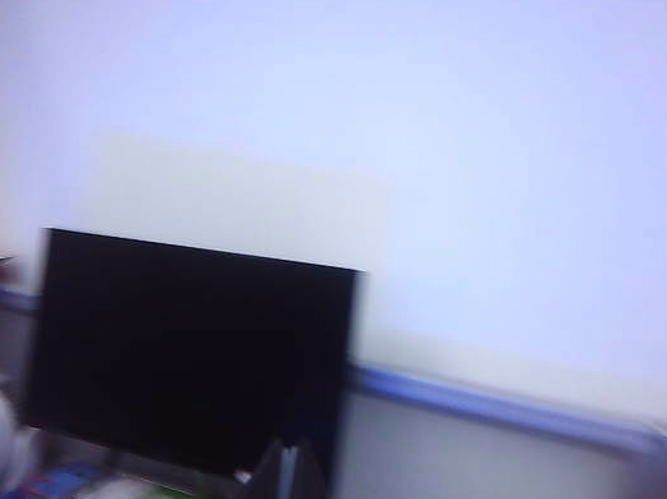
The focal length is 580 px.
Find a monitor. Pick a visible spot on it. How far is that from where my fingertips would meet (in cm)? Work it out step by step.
Where the fingertips would meet: pixel (288, 442), depth ≈ 9.6 cm
Monitor: pixel (188, 352), depth ≈ 83.0 cm
Forward = object depth - fingertip depth = 83.0 - 9.6 = 73.4 cm
Right of the fingertips ≈ -21.0 cm
Down from the fingertips ≈ 15.8 cm
Total distance = √(forward² + right² + down²) = √(73.4² + (-21.0)² + 15.8²) = 78.0 cm
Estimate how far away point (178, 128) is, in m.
0.933
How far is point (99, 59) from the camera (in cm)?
96.8
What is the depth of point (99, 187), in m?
0.980
